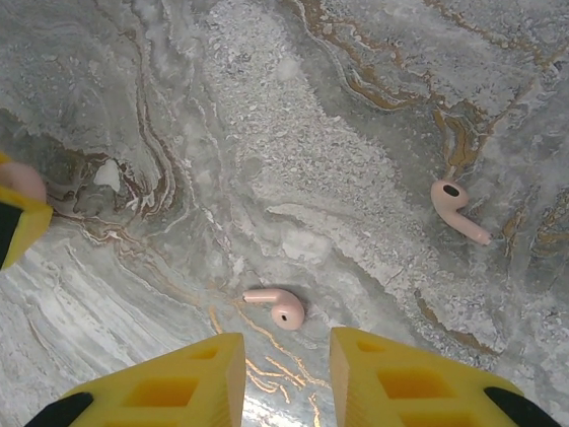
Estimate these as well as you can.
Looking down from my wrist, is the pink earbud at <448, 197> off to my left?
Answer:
No
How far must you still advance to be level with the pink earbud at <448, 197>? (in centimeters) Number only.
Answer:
7.5
